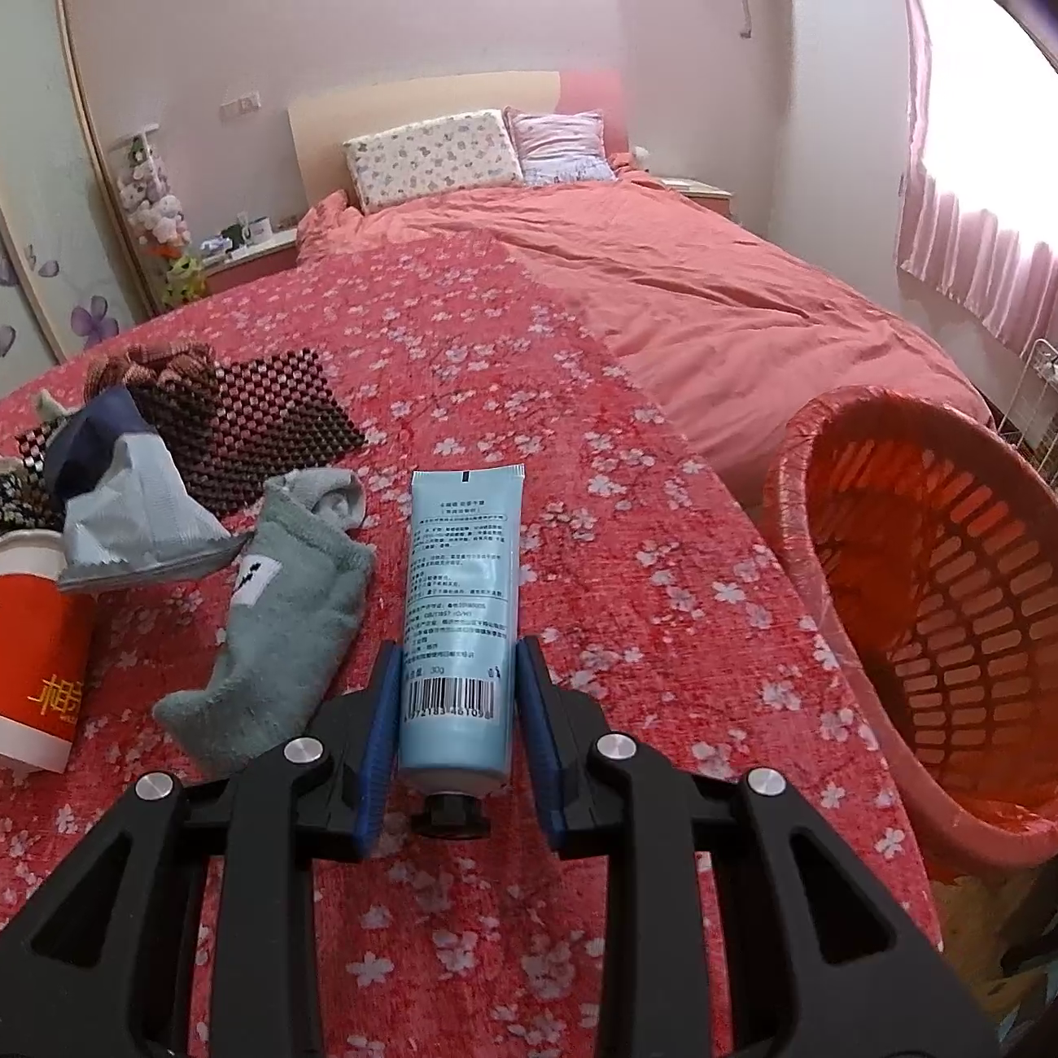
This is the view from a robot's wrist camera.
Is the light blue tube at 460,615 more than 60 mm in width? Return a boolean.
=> false
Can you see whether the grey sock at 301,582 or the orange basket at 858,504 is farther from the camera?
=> the orange basket
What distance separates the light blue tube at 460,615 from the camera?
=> around 109 mm
